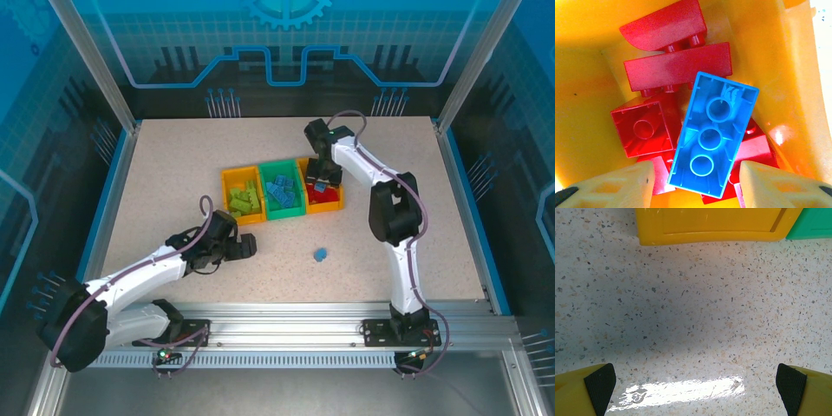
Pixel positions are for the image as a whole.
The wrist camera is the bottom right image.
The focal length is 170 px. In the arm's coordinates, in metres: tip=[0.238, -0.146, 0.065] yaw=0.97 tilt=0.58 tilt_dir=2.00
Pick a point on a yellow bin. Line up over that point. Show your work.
Yellow bin: pixel (711, 226)
Spot straight below the gripper: (675, 352)
Offset right in the image ≈ 0.018 m
Offset up in the image ≈ 0.095 m
Image right, in the arm's axes = (cos(yaw), sin(yaw)) = (cos(0.97), sin(0.97)) = (0.565, 0.825)
Image up, in the arm's axes = (-sin(yaw), cos(yaw)) = (-0.825, 0.565)
Move = offset right × image right + offset up × image up = 0.018 × (0.565, 0.825) + 0.095 × (-0.825, 0.565) = (-0.068, 0.069) m
New position = tip + move = (0.238, -0.146) + (-0.068, 0.069) = (0.170, -0.077) m
Distance to move = √((-0.068)² + 0.069²) = 0.097 m
Already lined up (within 0.02 m)? 0.097 ≥ 0.02, so no
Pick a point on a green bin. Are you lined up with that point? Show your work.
Green bin: pixel (814, 222)
Spot straight below the gripper: (675, 352)
Offset right in the image ≈ 0.107 m
Offset up in the image ≈ 0.108 m
Image right, in the arm's axes = (cos(yaw), sin(yaw)) = (cos(0.97), sin(0.97)) = (0.565, 0.825)
Image up, in the arm's axes = (-sin(yaw), cos(yaw)) = (-0.825, 0.565)
Move = offset right × image right + offset up × image up = 0.107 × (0.565, 0.825) + 0.108 × (-0.825, 0.565) = (-0.029, 0.149) m
New position = tip + move = (0.238, -0.146) + (-0.029, 0.149) = (0.209, 0.003) m
Distance to move = √((-0.029)² + 0.149²) = 0.152 m
Lined up (within 0.02 m)? 0.152 ≥ 0.02, so no
